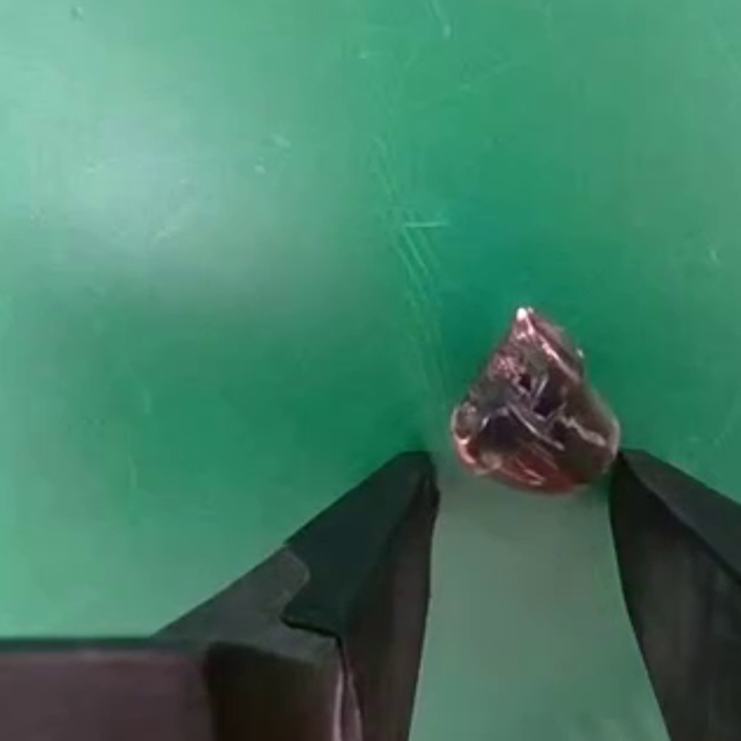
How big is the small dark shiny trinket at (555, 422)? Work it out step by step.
Real span ≈ 2.2 cm
Edges: (479, 374), (613, 459)
Apparent span = √((613 − 479)² + (459 − 374)²) = 159 px
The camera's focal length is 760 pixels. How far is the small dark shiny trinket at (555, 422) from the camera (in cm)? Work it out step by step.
Depth = focal length × real span / apparent span = 760 × 2.2 / 159 = 10.5 cm
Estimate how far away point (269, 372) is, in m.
0.098
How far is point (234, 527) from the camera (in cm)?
10.1
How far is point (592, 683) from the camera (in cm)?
11.3
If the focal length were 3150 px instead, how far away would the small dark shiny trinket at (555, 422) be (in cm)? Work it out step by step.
Depth = focal length × real span / apparent span = 3150 × 2.2 / 159 = 43.6 cm
